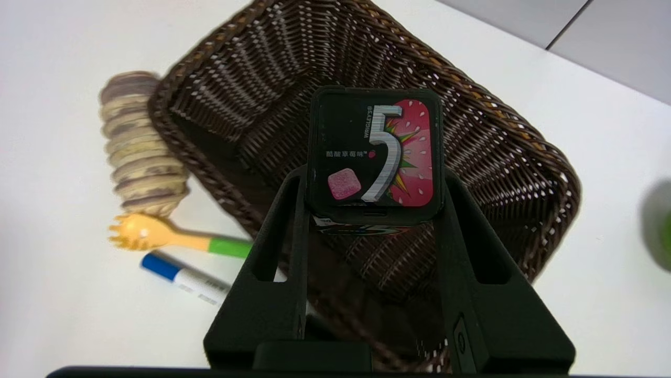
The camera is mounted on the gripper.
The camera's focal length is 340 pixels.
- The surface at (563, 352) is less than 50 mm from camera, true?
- No
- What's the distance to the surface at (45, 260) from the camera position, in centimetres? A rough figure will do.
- It's roughly 34 cm from the lens.
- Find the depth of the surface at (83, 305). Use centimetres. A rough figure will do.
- Roughly 33 cm from the viewpoint.
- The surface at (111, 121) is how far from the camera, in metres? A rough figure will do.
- The depth is 0.33 m.
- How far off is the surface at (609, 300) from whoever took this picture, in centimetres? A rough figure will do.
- Maybe 31 cm.
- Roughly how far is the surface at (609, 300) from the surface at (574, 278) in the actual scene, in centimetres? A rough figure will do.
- Approximately 4 cm.
